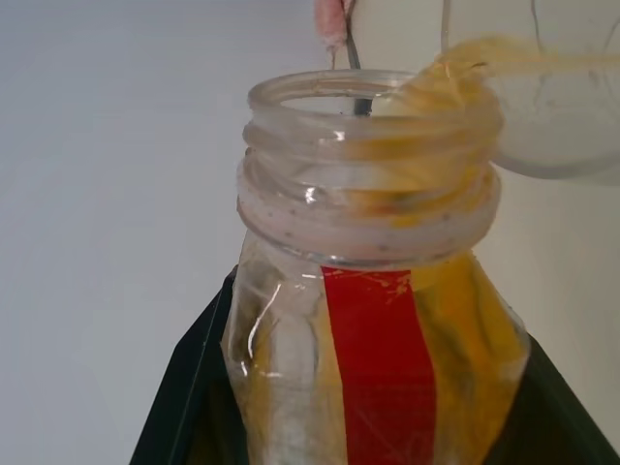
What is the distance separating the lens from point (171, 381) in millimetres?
61

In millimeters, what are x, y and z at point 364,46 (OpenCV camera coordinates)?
(72, -238, 478)

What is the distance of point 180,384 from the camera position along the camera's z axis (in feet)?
0.200

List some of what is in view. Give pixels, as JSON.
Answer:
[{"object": "drink", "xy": [455, 73]}]

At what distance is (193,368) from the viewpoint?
0.206 feet

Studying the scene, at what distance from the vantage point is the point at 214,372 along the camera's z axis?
63 millimetres

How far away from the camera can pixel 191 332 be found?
0.229ft

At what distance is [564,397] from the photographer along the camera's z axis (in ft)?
0.214

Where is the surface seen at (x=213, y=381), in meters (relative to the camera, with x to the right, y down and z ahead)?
(-0.015, 0.024, 0.062)

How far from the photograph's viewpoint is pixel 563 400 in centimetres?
6.4

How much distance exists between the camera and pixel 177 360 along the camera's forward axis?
64 mm
